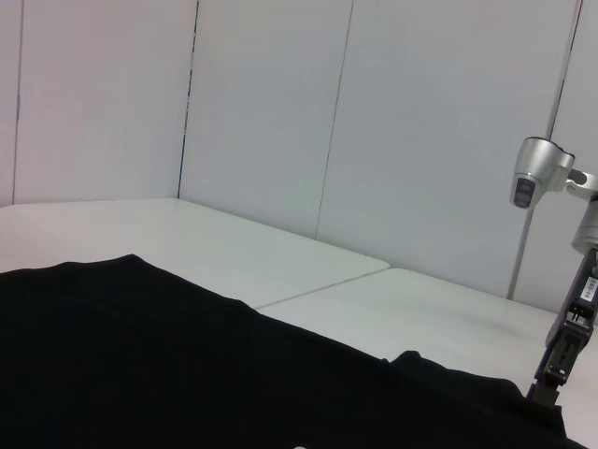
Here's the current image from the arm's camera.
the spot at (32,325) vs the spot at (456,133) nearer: The spot at (32,325).
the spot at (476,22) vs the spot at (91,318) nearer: The spot at (91,318).
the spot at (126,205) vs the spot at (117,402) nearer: The spot at (117,402).
